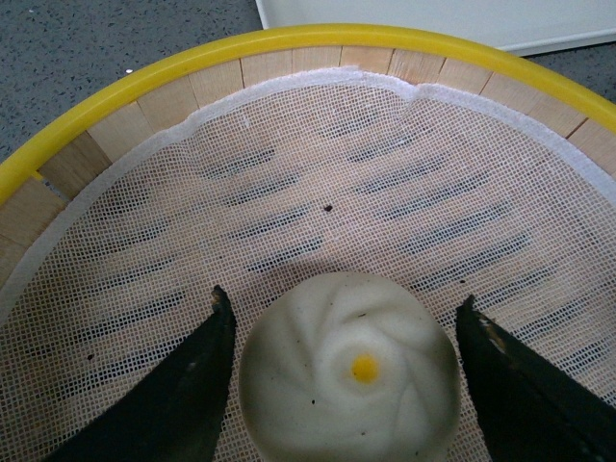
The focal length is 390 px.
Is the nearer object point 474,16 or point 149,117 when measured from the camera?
point 149,117

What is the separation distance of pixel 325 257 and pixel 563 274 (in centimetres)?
8.1

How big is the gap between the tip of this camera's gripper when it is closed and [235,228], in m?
0.052

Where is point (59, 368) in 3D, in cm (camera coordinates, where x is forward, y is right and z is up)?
(11.1, -7.2, -3.8)

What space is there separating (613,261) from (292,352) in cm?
11.4

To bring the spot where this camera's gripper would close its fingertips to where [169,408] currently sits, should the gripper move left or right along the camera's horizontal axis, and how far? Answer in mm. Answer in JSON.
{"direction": "left", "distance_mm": 32}

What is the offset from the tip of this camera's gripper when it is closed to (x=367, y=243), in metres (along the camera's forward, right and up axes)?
(0.031, 0.012, 0.019)

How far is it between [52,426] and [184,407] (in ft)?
0.210

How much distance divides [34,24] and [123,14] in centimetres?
5.1

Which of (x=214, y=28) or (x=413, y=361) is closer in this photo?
(x=413, y=361)

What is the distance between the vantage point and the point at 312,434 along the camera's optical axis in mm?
80

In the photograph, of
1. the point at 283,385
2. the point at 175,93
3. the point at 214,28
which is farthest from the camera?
the point at 214,28

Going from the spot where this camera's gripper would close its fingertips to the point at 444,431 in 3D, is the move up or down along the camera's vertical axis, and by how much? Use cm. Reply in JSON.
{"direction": "down", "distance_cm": 2.2}

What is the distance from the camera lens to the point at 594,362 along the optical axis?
0.388 ft

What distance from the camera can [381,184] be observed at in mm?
142

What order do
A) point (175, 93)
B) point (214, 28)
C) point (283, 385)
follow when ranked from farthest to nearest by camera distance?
1. point (214, 28)
2. point (175, 93)
3. point (283, 385)

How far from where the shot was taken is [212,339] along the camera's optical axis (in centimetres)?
8.0

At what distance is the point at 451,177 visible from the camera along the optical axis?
0.143 meters

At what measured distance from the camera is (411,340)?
0.292 ft

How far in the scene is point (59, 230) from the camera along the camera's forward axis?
0.118 m

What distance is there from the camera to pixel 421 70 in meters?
0.132

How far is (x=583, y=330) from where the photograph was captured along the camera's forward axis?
4.81 inches

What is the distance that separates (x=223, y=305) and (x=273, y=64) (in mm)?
83

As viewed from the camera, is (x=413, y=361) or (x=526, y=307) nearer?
(x=413, y=361)

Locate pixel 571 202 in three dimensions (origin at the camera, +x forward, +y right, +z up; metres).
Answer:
(0.132, 0.091, 0.012)

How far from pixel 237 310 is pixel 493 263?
8.8 cm

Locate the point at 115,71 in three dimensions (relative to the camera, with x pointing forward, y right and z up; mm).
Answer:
(200, -101, 87)
